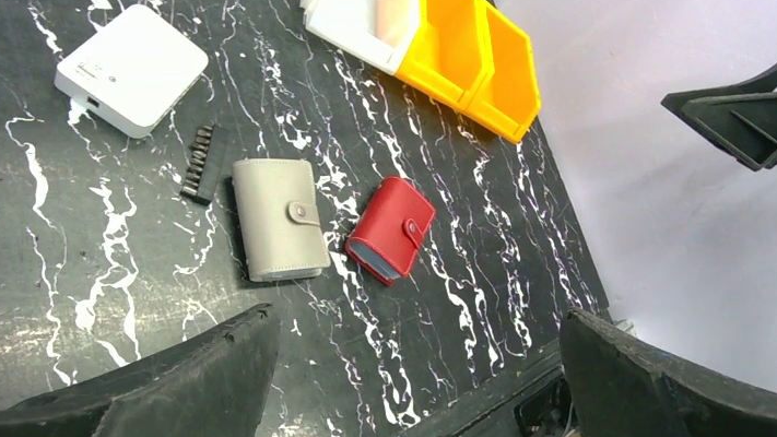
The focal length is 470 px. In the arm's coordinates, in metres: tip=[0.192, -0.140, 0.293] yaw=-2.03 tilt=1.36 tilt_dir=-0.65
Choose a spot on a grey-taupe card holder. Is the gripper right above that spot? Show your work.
Grey-taupe card holder: pixel (274, 182)
Going straight down, the gripper lands at: (160, 398)
Offset right in the picture ~ 0.046 m
Offset up in the picture ~ 0.184 m
Picture right, in the arm's axes = (cos(yaw), sin(yaw)) = (cos(-2.03), sin(-2.03)) = (-0.443, -0.896)
Picture up, in the arm's axes = (-sin(yaw), cos(yaw)) = (0.896, -0.443)
Move = offset right * picture right + offset up * picture up = 0.046 * (-0.443, -0.896) + 0.184 * (0.896, -0.443) = (0.144, -0.123) m
Target = tip + move = (0.192, -0.140) + (0.144, -0.123) = (0.336, -0.263) m
Distance to move = sqrt(0.144**2 + (-0.123)**2) = 0.189 m
Lined up (within 0.02 m)? 0.189 >= 0.02, so no
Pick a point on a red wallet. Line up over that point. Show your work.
Red wallet: pixel (384, 243)
Going straight down, the gripper lands at: (160, 398)
Offset right in the picture ~ 0.168 m
Offset up in the picture ~ 0.164 m
Picture right, in the arm's axes = (cos(yaw), sin(yaw)) = (cos(-2.03), sin(-2.03)) = (-0.443, -0.896)
Picture up, in the arm's axes = (-sin(yaw), cos(yaw)) = (0.896, -0.443)
Move = offset right * picture right + offset up * picture up = 0.168 * (-0.443, -0.896) + 0.164 * (0.896, -0.443) = (0.073, -0.223) m
Target = tip + move = (0.192, -0.140) + (0.073, -0.223) = (0.265, -0.363) m
Distance to move = sqrt(0.073**2 + (-0.223)**2) = 0.235 m
Lined up before the move (within 0.02 m)? 0.235 >= 0.02, so no
